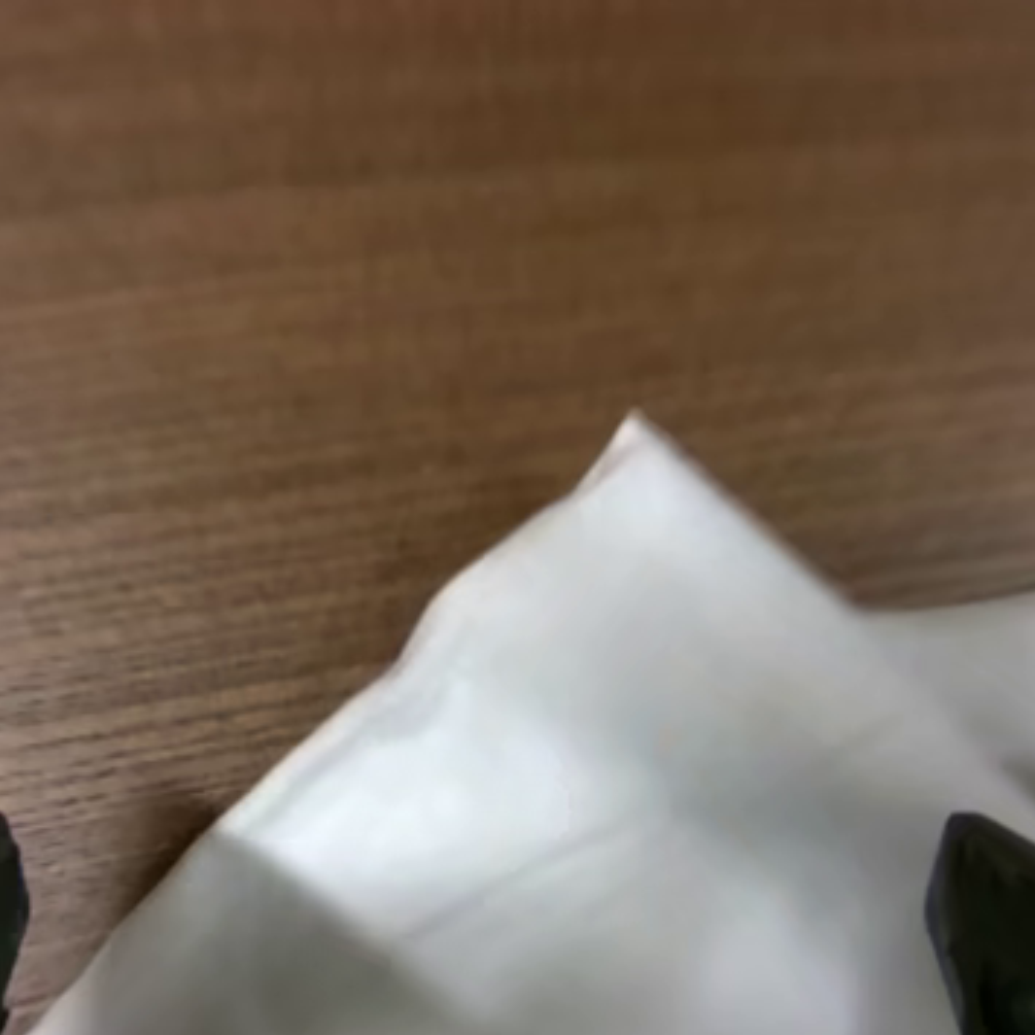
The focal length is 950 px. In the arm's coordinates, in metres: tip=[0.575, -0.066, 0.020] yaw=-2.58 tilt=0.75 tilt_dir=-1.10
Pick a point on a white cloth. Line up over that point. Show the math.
White cloth: pixel (584, 849)
Going straight down, the gripper lands at: (458, 849)
Gap right in the image: about 0.017 m
Gap up in the image: about 0.000 m
Image right, in the arm's axes = (cos(yaw), sin(yaw)) = (cos(-2.58), sin(-2.58)) = (-0.846, -0.533)
Image up, in the arm's axes = (-sin(yaw), cos(yaw)) = (0.533, -0.846)
Move = gap right * image right + gap up * image up = 0.017 * (-0.846, -0.533) + 0.000 * (0.533, -0.846) = (-0.014, -0.009) m
Goal = tip + move = (0.575, -0.066) + (-0.014, -0.009) = (0.561, -0.075) m
Distance to move = sqrt((-0.014)^2 + (-0.009)^2) = 0.017 m
Already lined up (within 0.02 m)? 0.017 < 0.02, so yes
